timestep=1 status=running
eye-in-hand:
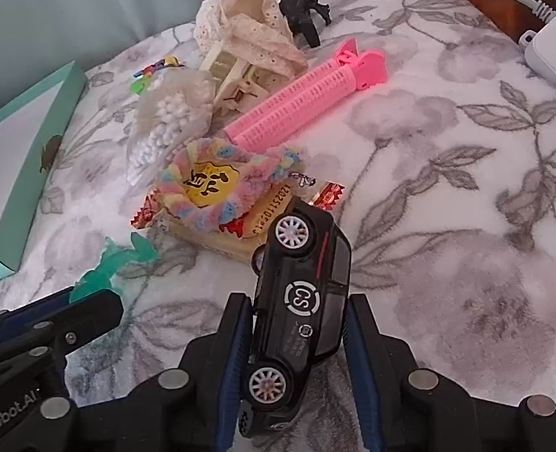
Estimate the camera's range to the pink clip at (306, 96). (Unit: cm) 22.1 centimeters
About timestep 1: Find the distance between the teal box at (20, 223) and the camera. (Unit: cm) 27.1 centimeters
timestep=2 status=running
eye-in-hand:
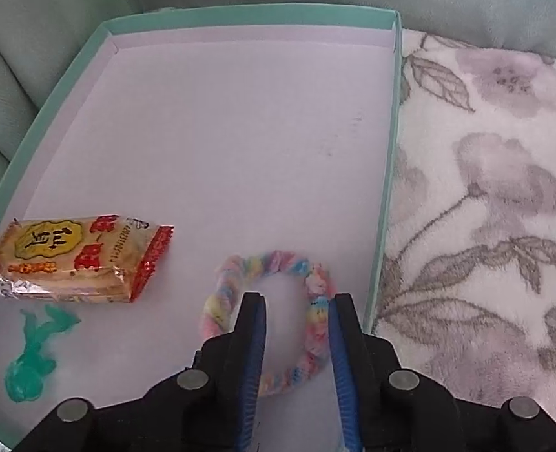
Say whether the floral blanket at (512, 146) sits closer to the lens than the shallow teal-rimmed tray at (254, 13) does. Yes
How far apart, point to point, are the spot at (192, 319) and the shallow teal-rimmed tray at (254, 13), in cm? 20.1 centimeters
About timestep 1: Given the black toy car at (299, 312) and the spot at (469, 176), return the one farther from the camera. The spot at (469, 176)
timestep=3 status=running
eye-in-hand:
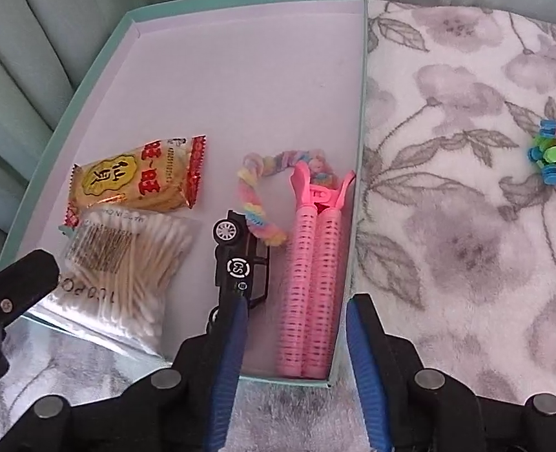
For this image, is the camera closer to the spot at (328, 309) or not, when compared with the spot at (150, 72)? Yes
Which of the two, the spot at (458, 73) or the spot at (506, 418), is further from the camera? The spot at (458, 73)
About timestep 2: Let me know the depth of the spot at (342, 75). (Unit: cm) 23.4 centimeters
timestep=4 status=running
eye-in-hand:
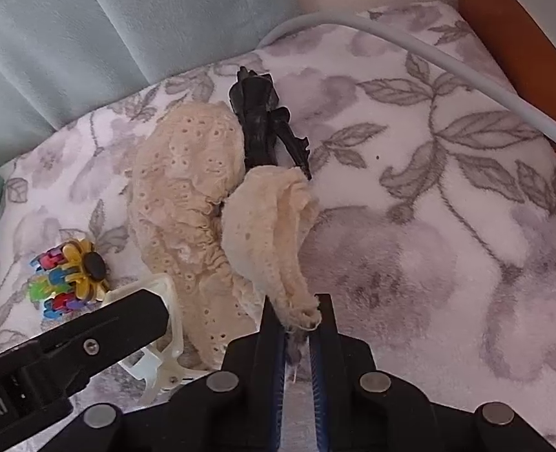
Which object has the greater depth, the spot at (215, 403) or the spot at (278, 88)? The spot at (278, 88)
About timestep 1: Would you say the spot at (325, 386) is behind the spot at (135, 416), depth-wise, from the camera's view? Yes
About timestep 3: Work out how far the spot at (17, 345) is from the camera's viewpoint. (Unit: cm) 23.0 centimeters
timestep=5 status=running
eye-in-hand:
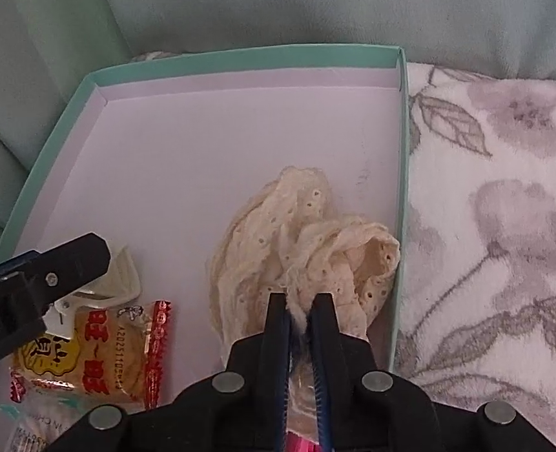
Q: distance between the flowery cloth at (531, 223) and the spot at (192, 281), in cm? 17.1 centimeters
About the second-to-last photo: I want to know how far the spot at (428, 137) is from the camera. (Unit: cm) 18.7 centimeters
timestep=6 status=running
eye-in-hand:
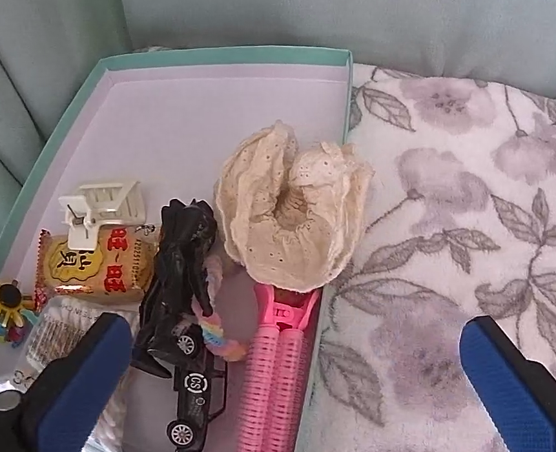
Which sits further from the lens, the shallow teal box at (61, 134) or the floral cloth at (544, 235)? The shallow teal box
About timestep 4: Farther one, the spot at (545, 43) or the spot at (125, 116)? The spot at (125, 116)
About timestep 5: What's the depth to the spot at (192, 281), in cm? 19.6 centimeters
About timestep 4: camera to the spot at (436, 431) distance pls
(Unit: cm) 6.3 centimeters
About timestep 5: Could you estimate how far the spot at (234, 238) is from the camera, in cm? 14.5 centimeters
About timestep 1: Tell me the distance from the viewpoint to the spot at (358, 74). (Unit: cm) 22.8 centimeters
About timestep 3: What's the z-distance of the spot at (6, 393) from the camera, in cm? 21.5 centimeters
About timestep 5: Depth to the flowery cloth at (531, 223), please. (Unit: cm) 16.6 centimeters
